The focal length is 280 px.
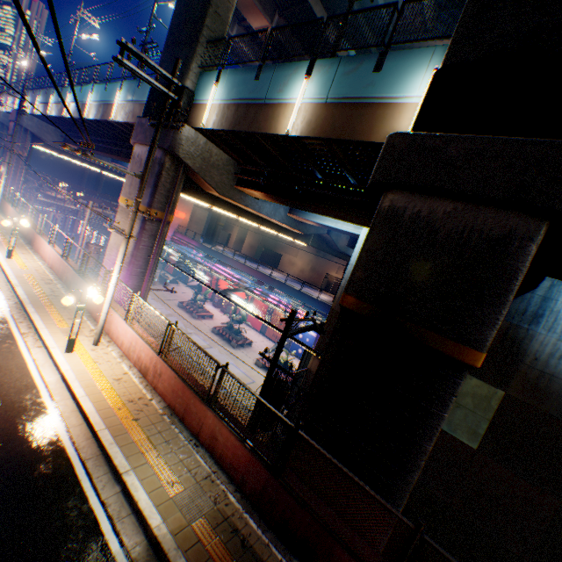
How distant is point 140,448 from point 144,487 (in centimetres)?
105

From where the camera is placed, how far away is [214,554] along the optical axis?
17.0ft

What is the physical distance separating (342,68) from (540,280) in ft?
27.3

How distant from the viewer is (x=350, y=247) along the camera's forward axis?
98.8ft

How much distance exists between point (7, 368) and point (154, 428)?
462cm

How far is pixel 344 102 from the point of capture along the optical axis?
869cm

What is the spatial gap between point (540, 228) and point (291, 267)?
177 ft

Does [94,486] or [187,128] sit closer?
[94,486]

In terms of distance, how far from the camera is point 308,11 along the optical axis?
78.9ft

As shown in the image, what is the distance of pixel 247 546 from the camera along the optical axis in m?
5.50

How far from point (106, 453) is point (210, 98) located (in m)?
13.4

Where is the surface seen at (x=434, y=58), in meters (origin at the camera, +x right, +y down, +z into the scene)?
(3.97, -5.77, 7.28)

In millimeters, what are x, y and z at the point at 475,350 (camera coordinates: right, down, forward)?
(3915, 1405, 5656)

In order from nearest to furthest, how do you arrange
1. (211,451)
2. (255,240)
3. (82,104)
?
1. (211,451)
2. (82,104)
3. (255,240)

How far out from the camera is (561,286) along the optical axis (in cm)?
1188

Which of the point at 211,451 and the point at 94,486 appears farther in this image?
the point at 211,451

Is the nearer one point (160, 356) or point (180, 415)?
point (180, 415)

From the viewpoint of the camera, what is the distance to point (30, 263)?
15148mm

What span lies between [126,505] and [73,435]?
2.26 meters

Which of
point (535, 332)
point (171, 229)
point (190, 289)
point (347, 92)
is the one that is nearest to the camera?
point (347, 92)

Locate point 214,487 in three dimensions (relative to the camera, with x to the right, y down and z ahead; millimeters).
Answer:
(-1522, 4746, 6449)

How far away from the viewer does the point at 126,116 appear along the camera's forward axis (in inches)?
681

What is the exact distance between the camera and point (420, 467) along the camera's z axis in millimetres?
6125
